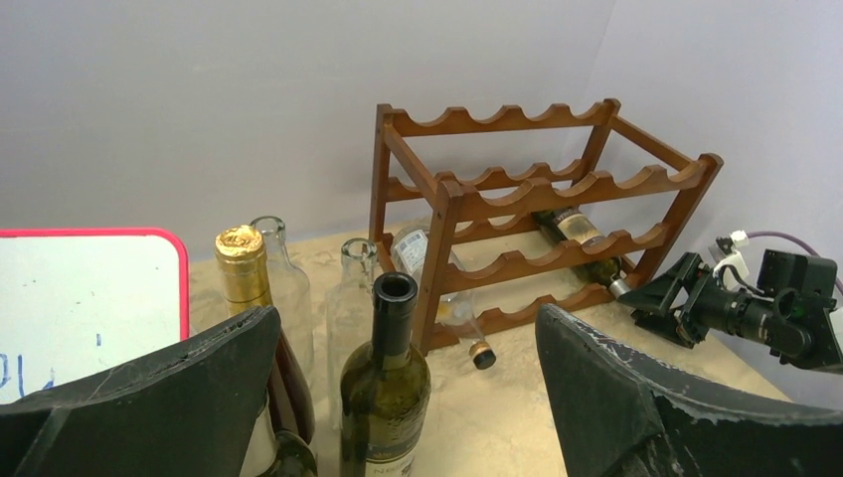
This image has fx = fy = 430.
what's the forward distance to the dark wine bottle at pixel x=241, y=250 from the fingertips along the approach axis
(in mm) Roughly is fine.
79 mm

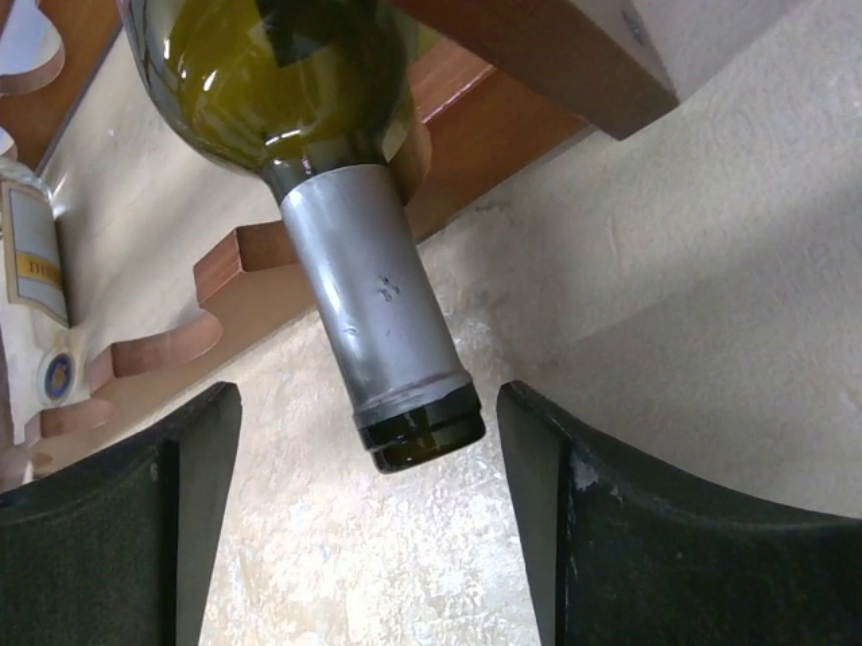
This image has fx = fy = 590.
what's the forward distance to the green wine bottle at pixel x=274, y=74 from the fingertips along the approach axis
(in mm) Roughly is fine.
38 mm

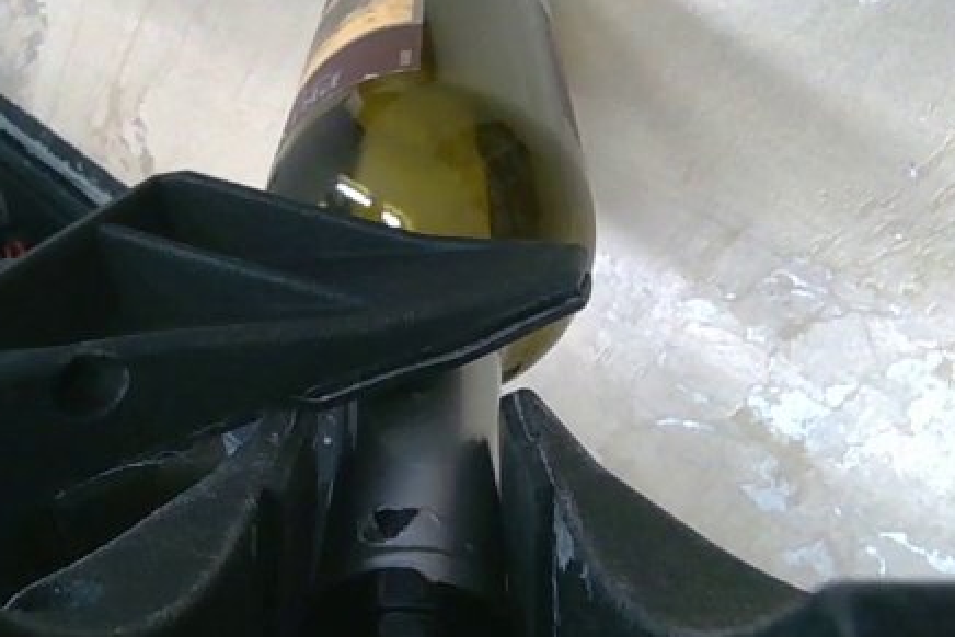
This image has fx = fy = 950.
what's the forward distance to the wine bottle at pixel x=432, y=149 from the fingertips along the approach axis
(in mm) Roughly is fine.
66 mm

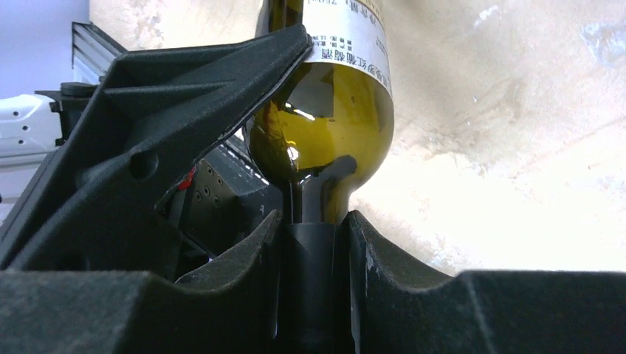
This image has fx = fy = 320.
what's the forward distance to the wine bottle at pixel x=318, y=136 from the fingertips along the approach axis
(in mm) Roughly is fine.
10 mm

